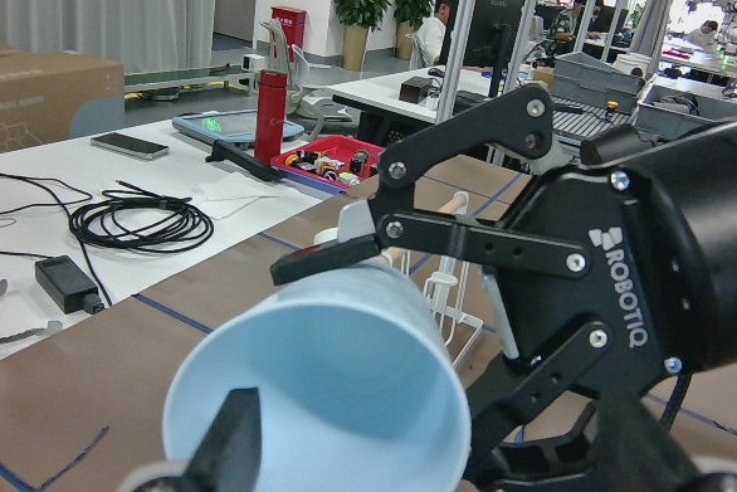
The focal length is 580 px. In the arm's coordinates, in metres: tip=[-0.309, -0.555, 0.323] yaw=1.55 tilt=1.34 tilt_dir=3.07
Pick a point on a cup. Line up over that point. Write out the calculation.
Cup: at (343, 354)
Where the gripper would land: (435, 401)
Gap right in the picture ≈ -0.026 m
Gap up in the picture ≈ 0.064 m
Picture right, in the arm's axes = (cos(yaw), sin(yaw)) = (cos(1.55), sin(1.55)) = (0.021, 1.000)
Picture up, in the arm's axes = (-sin(yaw), cos(yaw)) = (-1.000, 0.021)
Move = gap right · picture right + gap up · picture up = -0.026 · (0.021, 1.000) + 0.064 · (-1.000, 0.021) = (-0.065, -0.025) m
Goal = tip + move = (-0.309, -0.555) + (-0.065, -0.025) = (-0.374, -0.580) m
Length of the move = √((-0.065)² + (-0.025)²) = 0.070 m
Already lined up (within 0.02 m)? 0.070 ≥ 0.02, so no
